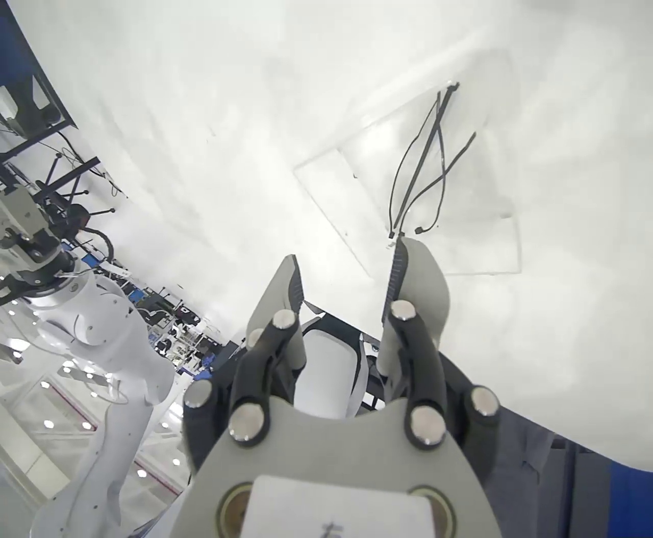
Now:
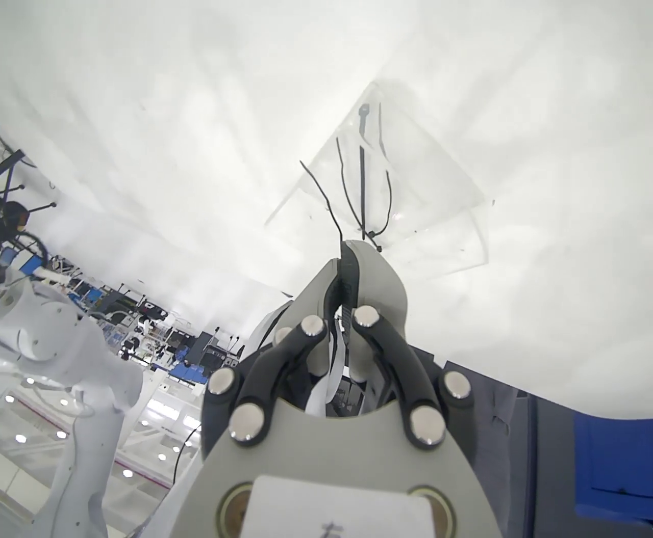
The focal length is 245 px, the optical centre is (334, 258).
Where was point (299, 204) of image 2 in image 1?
[337, 222]
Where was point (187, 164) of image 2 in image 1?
[242, 182]
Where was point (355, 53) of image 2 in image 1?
[396, 94]
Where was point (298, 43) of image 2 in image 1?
[347, 86]
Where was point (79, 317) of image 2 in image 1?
[130, 310]
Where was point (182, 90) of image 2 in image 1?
[247, 120]
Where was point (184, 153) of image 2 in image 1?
[241, 172]
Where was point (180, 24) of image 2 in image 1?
[251, 68]
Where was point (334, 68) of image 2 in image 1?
[377, 106]
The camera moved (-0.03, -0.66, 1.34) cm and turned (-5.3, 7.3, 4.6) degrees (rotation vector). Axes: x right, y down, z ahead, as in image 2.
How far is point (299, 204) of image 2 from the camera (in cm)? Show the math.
In image 1: (337, 222)
Lens distortion: small
Corrected for the turn = (337, 222) rotated by (5.3, -7.3, -4.6) degrees = (302, 199)
Parallax in y = 199 - 204 = -5 px, too small to triangulate
Depth by eye ≈ 18.5 cm
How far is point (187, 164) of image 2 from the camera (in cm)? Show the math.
In image 1: (242, 182)
Lens distortion: too large to triangulate
Depth by eye ≈ 19.1 cm
